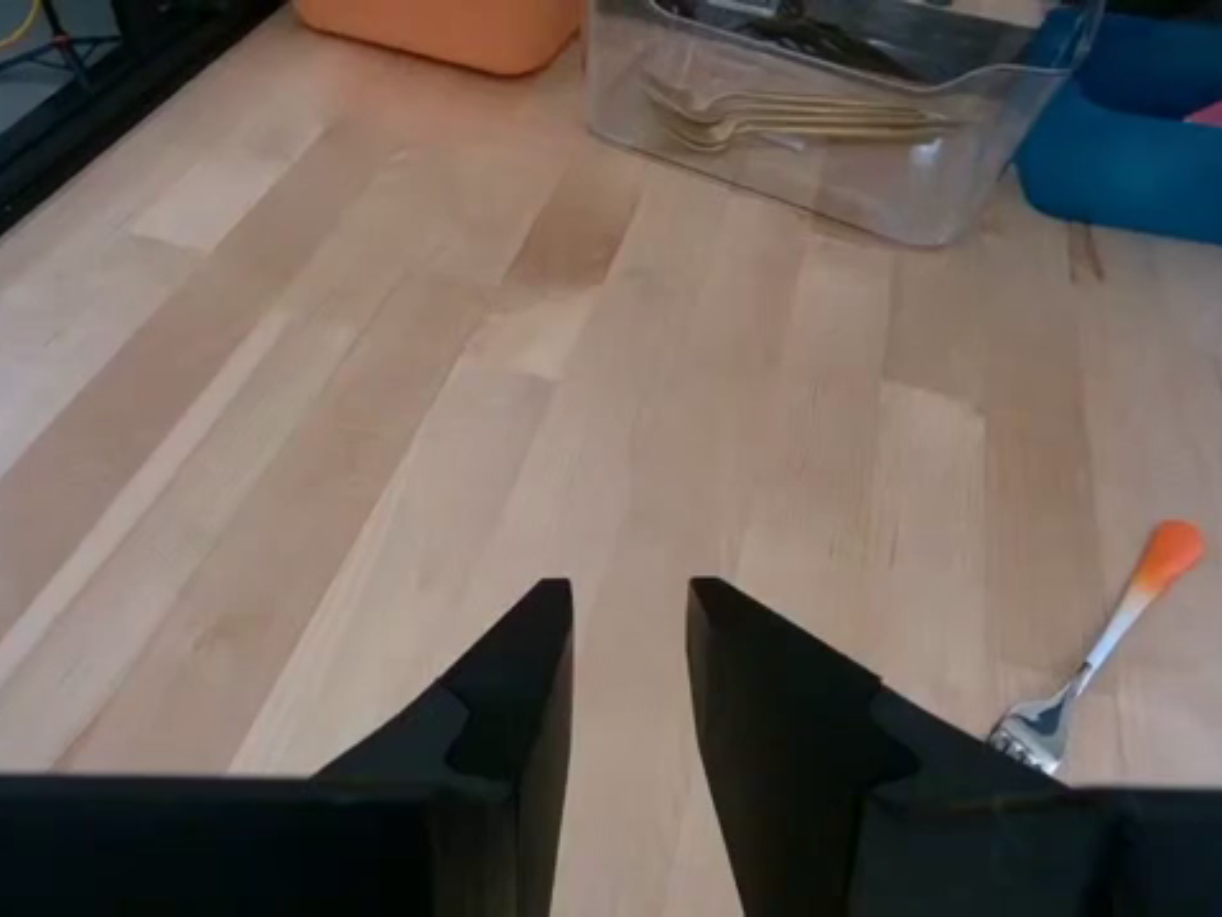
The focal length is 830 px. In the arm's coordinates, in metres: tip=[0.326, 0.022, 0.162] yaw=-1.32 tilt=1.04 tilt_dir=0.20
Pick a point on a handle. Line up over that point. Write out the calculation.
Handle: at (1172, 551)
Spot straight below the gripper: (535, 903)
Gap right in the image ≈ 0.256 m
Gap up in the image ≈ 0.128 m
Image right, in the arm's axes = (cos(yaw), sin(yaw)) = (cos(-1.32), sin(-1.32)) = (0.248, -0.969)
Image up, in the arm's axes = (-sin(yaw), cos(yaw)) = (0.969, 0.248)
Move = gap right × image right + gap up × image up = 0.256 × (0.248, -0.969) + 0.128 × (0.969, 0.248) = (0.188, -0.216) m
Goal = tip + move = (0.326, 0.022) + (0.188, -0.216) = (0.514, -0.194) m
Length of the move = √(0.188² + (-0.216)²) = 0.286 m
Already lined up (within 0.02 m)? 0.286 ≥ 0.02, so no
